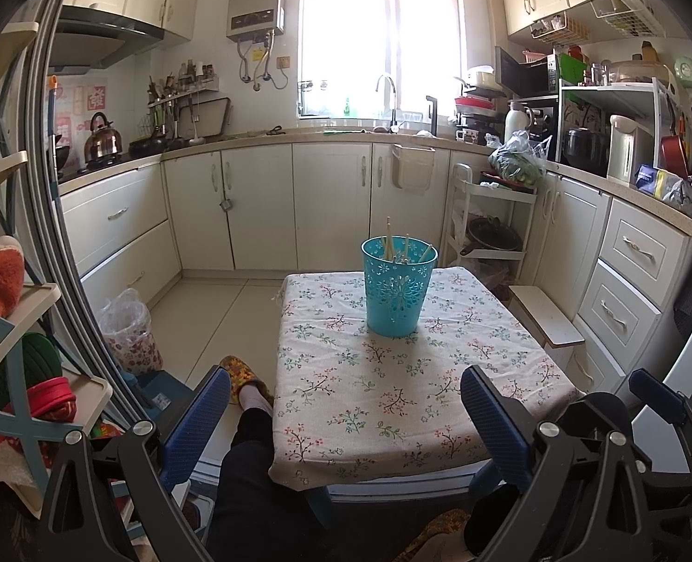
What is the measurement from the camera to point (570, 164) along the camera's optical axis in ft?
3.085

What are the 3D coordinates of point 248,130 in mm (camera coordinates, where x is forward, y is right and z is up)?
(1620, -638, 994)

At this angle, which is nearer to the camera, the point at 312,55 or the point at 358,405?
the point at 358,405

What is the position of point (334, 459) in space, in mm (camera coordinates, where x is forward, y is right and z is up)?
(304, -13, -220)

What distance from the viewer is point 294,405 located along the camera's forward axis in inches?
14.83

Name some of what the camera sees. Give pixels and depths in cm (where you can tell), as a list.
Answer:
- lined bin (130, 332): 76.6 cm
- shelf rack (16, 358)
- floral cloth (359, 404): 38.5 cm
- turquoise perforated holder (397, 288): 46.9 cm

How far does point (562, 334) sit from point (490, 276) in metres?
0.534

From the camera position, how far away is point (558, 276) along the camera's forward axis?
91.6 centimetres

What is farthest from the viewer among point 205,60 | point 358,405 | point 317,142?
point 205,60

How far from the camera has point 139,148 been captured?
116.5 cm

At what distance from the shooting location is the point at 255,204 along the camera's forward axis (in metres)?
1.347

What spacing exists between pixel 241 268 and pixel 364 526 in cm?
137.3

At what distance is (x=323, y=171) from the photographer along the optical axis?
1268 mm

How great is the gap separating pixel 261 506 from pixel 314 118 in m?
1.898

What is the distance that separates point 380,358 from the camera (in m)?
0.478

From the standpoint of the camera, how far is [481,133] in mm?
1275

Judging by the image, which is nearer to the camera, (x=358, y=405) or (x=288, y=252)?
(x=358, y=405)

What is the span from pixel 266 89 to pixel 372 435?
75.86 inches
